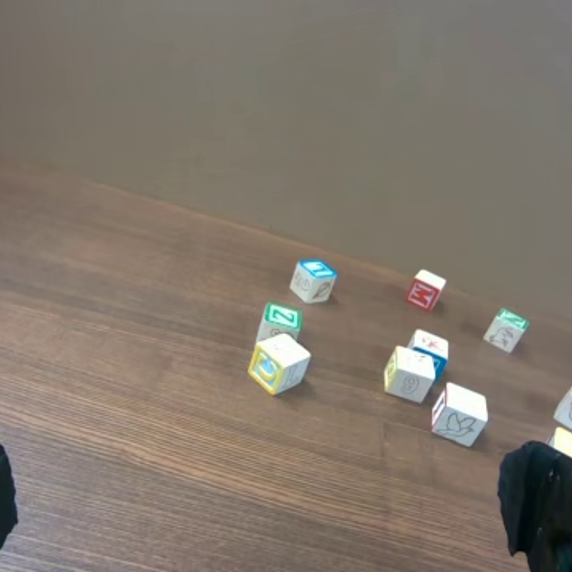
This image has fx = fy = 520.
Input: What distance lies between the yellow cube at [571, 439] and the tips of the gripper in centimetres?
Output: around 36.6 centimetres
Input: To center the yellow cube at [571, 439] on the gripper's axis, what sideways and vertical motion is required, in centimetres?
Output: 22.2 centimetres to the right; 19.3 centimetres down
